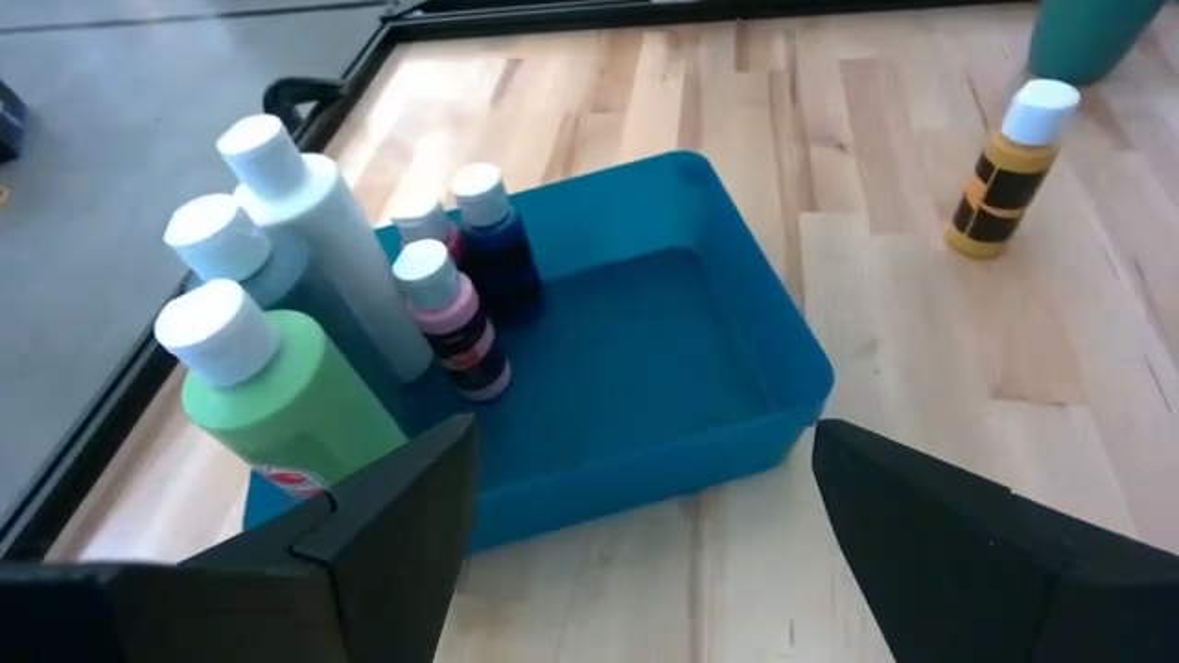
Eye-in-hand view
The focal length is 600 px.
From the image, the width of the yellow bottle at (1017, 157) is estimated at 3 cm.
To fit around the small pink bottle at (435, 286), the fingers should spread 3 cm.
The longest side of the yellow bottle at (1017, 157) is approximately 10 cm.
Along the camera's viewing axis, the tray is 33 cm out.
